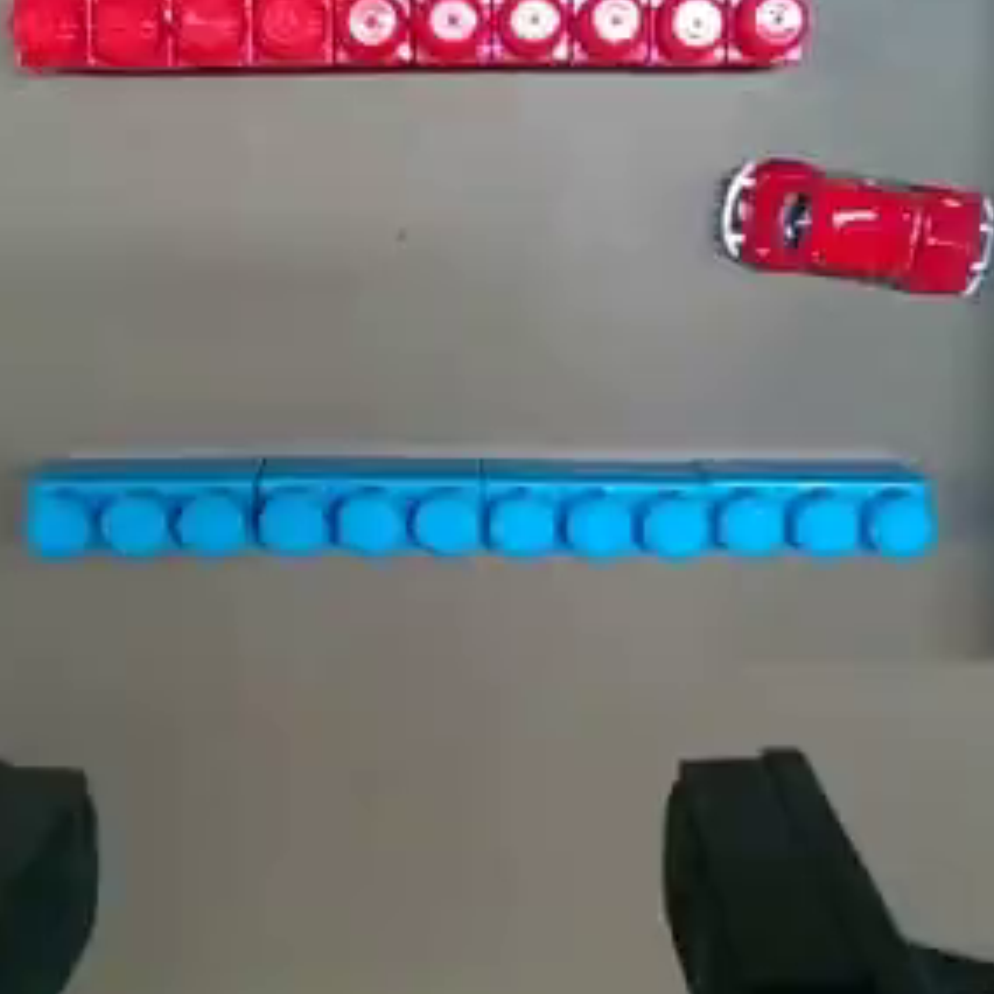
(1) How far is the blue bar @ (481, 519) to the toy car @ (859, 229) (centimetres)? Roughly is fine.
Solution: 20 cm.
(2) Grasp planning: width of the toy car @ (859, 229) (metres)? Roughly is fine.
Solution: 0.04 m.
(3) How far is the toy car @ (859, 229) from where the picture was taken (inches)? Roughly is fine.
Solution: 22 in.
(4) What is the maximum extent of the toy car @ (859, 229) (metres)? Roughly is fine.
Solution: 0.11 m.
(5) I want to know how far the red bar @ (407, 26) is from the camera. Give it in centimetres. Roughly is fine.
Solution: 53 cm.
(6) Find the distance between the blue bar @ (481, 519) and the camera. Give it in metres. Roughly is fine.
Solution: 0.57 m.
